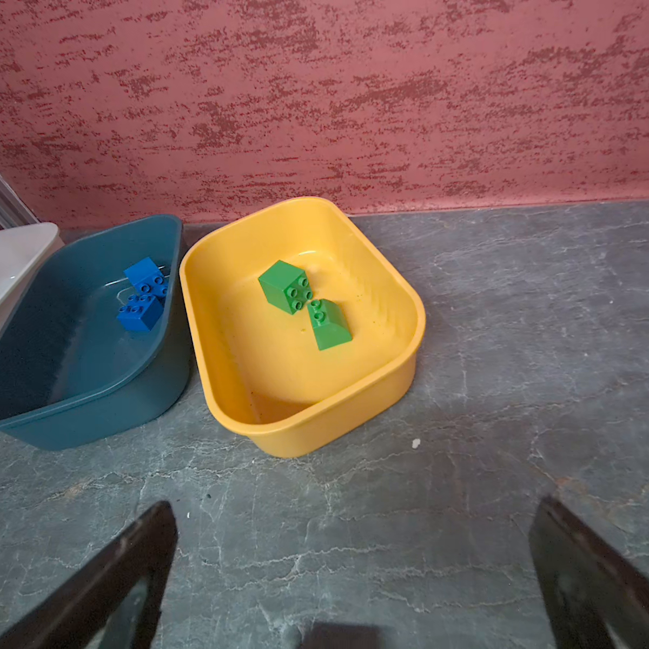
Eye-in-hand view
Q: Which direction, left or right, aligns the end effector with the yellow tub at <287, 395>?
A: Left, as far as I can tell.
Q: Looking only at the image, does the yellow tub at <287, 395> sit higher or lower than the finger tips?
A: The yellow tub at <287, 395> is higher in the image.
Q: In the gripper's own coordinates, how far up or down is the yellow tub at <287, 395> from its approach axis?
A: Shift 10.8 cm down.
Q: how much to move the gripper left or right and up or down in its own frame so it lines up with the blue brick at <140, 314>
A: It's 21.6 cm to the left and 8.6 cm down.
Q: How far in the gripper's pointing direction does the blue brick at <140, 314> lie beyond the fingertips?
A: 28.6 cm from the fingertips.
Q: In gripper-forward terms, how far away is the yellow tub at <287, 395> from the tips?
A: Still 18.5 cm.
